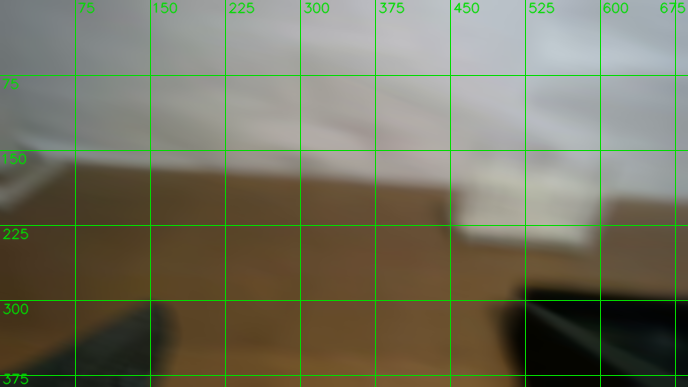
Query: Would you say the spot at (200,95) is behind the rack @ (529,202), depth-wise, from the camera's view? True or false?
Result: True
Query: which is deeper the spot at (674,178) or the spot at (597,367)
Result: The spot at (674,178)
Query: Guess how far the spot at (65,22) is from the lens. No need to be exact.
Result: 553 mm
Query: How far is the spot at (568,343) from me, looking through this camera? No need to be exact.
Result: 73 mm
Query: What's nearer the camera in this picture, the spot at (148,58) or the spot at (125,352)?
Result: The spot at (125,352)
